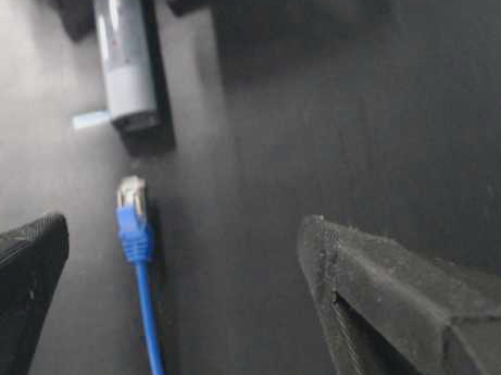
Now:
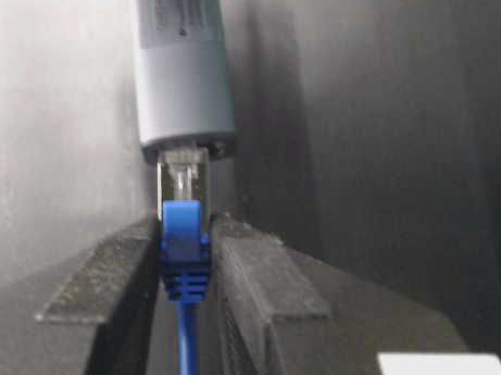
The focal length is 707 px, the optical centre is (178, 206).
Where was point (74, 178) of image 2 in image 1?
[25, 69]
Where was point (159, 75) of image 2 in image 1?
moved
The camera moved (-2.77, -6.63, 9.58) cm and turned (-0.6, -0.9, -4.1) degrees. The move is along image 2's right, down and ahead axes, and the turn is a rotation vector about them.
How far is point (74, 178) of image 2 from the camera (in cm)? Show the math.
In image 1: (25, 69)
Lens distortion: small
Without the rotation = (25, 69) rotated by (0.6, 0.9, 4.1) degrees = (47, 52)
Parallax in y = 52 - 178 = -126 px
Pixels from centre = 52 - 206 = -154 px
Depth = (focal length * move down - pixels from centre * move ahead) / parallax = (707 * (-6.63) - (-154) * 9.58) / (-126) = (-4687.41 - (-1475.32)) / (-126) = -3212.09 / (-126) = 25.5 cm
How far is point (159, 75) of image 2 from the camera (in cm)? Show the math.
In image 1: it moved, so can't triangulate
Estimated depth ~ 15.1 cm
